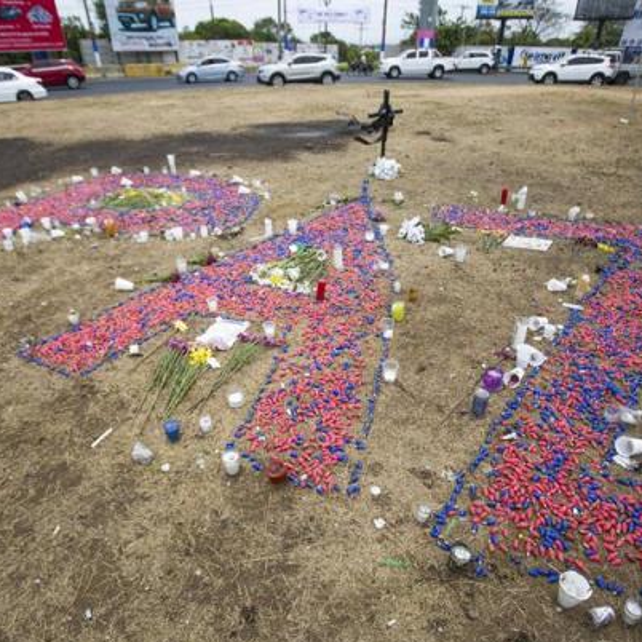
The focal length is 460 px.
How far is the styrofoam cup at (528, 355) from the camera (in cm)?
386.3
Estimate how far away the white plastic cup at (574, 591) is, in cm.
226.3
